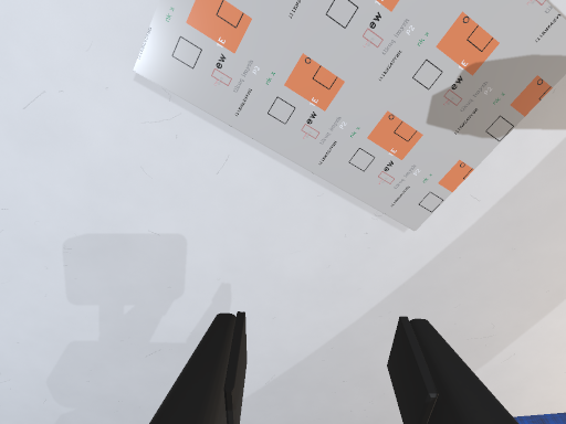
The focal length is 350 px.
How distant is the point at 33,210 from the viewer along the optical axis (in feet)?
0.984

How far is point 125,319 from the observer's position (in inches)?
14.50

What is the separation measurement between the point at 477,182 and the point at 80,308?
15.51 inches

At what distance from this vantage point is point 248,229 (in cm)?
31.4

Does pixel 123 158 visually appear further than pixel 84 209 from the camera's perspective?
No

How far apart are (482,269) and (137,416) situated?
453mm

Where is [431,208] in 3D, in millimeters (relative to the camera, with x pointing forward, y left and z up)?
(288, -122, 3)

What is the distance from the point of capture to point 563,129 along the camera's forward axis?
27.2 centimetres

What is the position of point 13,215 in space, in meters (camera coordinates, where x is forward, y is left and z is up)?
(0.302, 0.231, -0.003)

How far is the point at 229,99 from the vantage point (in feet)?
0.792

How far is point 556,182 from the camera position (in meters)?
0.296

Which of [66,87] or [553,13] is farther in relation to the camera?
[66,87]

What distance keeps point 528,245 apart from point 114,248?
0.383 metres

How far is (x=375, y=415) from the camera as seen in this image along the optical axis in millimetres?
468

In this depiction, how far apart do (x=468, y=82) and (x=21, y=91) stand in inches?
12.24

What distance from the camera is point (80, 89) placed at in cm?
25.1

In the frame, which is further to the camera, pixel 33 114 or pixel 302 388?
pixel 302 388

